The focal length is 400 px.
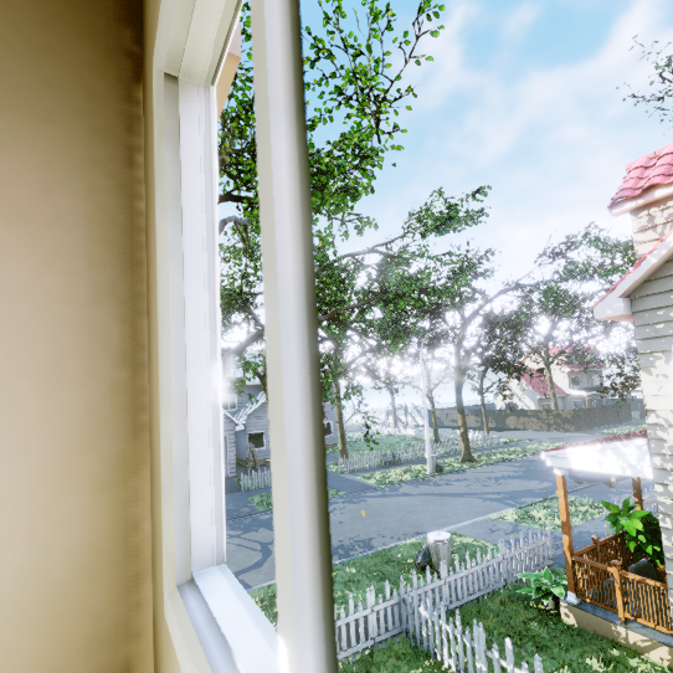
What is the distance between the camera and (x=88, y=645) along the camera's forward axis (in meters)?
1.12

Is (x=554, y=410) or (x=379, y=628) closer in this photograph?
(x=379, y=628)

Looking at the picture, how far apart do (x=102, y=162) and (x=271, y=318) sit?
1.27m

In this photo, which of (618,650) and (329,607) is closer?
(329,607)

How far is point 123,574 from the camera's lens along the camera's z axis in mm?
1197

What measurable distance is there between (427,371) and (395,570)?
1010 inches

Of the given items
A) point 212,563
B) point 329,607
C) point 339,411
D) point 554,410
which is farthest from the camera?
point 554,410

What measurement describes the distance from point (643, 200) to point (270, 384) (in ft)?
30.7

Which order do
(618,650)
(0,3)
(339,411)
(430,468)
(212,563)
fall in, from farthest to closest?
(339,411), (430,468), (618,650), (0,3), (212,563)

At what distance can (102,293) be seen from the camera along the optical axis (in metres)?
1.30

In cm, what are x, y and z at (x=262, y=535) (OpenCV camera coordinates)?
(-283, 766, 1473)

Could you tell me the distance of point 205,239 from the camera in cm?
96

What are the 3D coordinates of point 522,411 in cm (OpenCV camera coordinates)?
(2090, 864, 4448)

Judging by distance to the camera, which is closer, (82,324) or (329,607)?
(329,607)

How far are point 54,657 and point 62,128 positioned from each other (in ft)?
5.29

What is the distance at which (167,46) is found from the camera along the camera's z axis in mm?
950

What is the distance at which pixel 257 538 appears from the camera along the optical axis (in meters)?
14.5

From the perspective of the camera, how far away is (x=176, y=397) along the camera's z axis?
90 cm

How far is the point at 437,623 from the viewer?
7.02 metres

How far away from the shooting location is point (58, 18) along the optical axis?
4.53 feet

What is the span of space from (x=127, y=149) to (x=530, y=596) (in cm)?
1160

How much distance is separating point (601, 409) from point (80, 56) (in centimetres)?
5107

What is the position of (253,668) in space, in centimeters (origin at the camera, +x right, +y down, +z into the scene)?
(-11, 46, 52)
